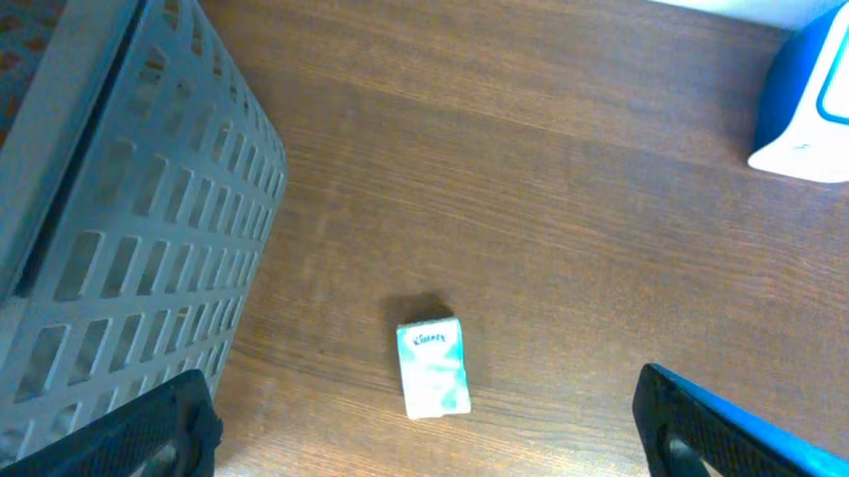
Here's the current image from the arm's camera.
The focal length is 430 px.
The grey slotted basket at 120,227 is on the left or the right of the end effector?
left
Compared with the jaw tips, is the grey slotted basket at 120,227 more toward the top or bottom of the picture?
top
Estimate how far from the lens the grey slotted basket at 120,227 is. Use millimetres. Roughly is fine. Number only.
178
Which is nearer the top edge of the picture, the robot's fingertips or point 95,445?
the robot's fingertips
